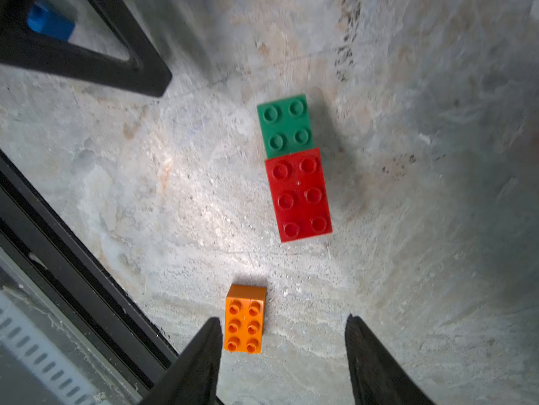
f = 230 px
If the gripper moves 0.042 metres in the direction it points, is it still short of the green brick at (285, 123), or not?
yes
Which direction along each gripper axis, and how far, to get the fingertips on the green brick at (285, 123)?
right: 0.004 metres, up: 0.065 metres, forward: 0.085 metres
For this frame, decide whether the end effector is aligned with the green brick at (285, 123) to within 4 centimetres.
no
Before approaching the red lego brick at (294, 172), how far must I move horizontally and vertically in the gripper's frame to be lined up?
right: 0.009 metres, up: 0.043 metres
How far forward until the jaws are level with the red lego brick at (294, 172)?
0.060 metres
